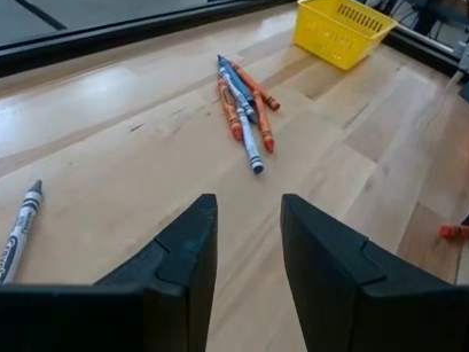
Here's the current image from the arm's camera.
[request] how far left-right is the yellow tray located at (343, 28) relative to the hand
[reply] Right: 5.8 in
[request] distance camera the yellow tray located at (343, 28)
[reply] 18.6 in
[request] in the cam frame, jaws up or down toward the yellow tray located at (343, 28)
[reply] Up
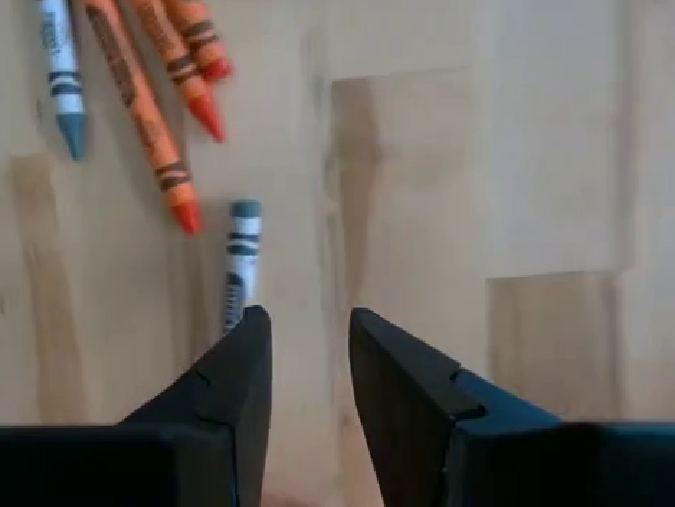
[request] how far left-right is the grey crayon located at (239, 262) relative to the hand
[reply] Left: 0.8 in
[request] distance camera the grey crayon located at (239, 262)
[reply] 5.6 in
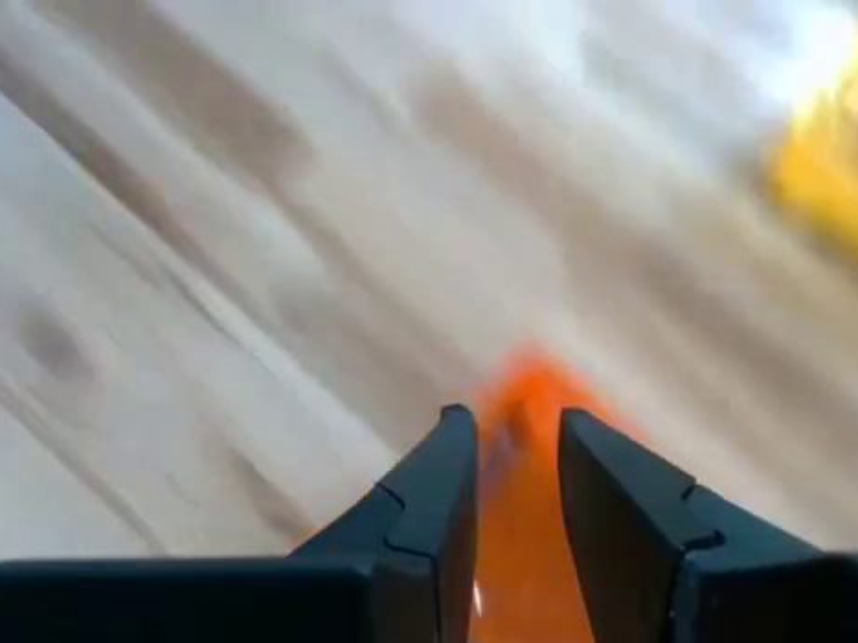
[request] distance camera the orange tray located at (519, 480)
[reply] 10.2 in
